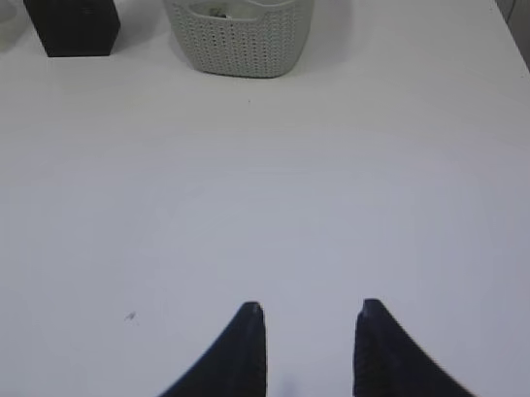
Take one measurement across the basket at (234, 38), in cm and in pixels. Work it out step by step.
True size ≈ 13.7 cm
Opposite edges: (177, 38), (305, 38)
Apparent size = 305 - 177 = 128 px
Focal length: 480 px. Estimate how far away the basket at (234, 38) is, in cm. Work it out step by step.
Distance = focal length × true size / apparent size = 480 × 13.7 / 128 = 51.4 cm
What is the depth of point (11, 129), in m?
0.48
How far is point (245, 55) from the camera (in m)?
0.51
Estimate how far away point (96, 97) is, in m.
0.52
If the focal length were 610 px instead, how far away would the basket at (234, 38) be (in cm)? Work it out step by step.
Distance = focal length × true size / apparent size = 610 × 13.7 / 128 = 65.3 cm
